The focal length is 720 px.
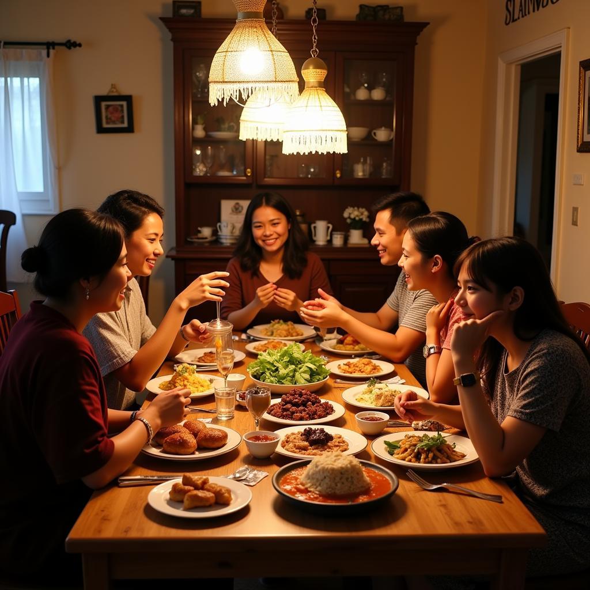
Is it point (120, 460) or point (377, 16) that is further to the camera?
point (377, 16)

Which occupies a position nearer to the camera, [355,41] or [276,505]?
[276,505]

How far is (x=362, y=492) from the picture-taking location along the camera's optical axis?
4.90ft

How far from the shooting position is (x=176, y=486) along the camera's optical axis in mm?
1470

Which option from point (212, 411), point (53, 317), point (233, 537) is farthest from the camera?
point (212, 411)

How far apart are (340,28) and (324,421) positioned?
10.9 feet

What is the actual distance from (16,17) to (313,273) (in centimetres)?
293

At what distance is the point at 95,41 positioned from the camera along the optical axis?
494 cm

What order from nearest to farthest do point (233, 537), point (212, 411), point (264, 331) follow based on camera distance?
point (233, 537)
point (212, 411)
point (264, 331)

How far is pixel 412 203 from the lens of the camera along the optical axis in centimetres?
301

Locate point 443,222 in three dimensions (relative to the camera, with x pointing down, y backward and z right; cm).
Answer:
(-24, -243, 50)

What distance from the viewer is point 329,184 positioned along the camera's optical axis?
15.8 feet

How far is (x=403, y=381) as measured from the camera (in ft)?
7.88

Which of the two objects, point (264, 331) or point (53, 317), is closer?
point (53, 317)

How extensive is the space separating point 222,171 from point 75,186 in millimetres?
1111

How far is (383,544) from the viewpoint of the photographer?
4.46 ft

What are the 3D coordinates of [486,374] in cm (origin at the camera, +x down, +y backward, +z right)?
(21, -191, 51)

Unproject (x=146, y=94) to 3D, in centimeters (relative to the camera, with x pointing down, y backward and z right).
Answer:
(-140, -503, -104)

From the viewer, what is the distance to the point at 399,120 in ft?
15.6

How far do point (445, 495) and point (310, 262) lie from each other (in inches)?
87.1

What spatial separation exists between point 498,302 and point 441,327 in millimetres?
683

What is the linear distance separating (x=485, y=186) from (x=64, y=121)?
2.99 meters

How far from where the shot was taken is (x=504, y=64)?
4.70 meters
